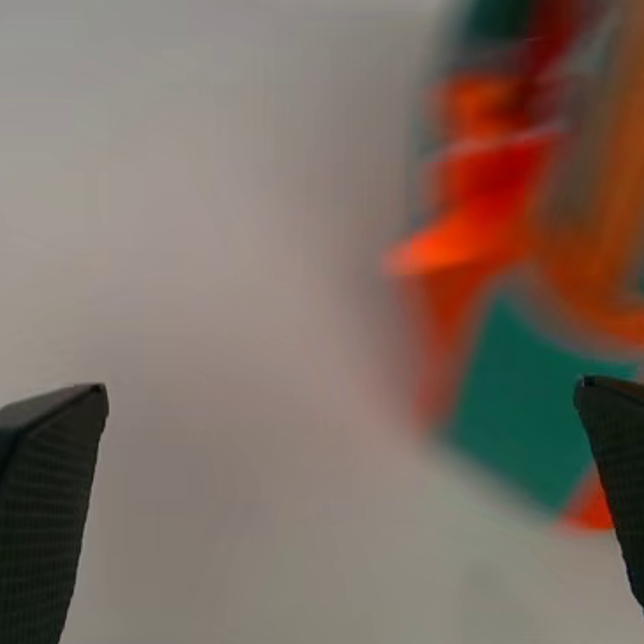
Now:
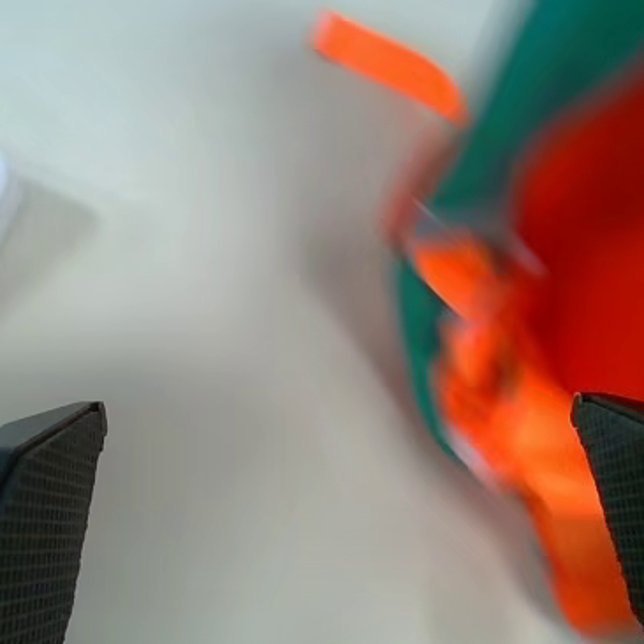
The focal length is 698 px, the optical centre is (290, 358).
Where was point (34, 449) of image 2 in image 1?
on the gripper
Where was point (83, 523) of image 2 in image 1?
on the gripper
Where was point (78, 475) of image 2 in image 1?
on the gripper
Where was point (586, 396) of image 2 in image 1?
on the gripper
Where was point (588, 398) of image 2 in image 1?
on the gripper
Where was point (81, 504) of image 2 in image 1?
on the gripper
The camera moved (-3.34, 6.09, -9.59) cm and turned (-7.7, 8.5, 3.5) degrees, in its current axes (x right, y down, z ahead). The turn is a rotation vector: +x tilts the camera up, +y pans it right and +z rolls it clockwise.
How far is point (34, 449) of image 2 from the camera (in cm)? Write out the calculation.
Match in image 1: it moves with the camera, so can't triangulate
Depth ≈ 7.7 cm
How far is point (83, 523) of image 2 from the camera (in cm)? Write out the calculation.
Match in image 1: it moves with the camera, so can't triangulate
Depth ≈ 9.3 cm
